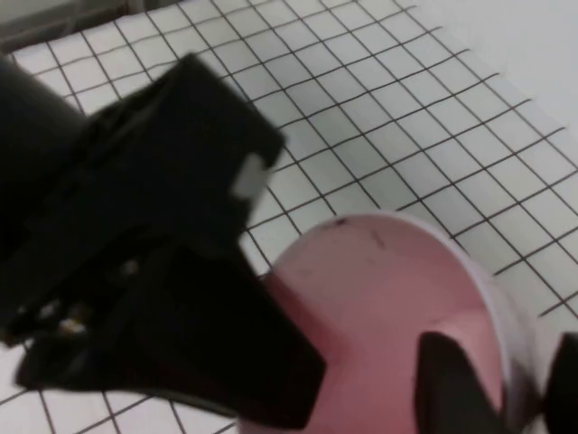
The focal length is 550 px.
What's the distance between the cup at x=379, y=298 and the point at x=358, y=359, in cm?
1.9 cm
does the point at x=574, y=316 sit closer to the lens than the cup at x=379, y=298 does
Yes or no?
no
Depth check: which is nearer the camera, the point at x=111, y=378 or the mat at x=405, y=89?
the point at x=111, y=378
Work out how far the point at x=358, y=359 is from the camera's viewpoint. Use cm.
15.3 cm
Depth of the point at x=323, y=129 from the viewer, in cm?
54.5 cm
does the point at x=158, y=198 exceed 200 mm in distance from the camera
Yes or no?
no
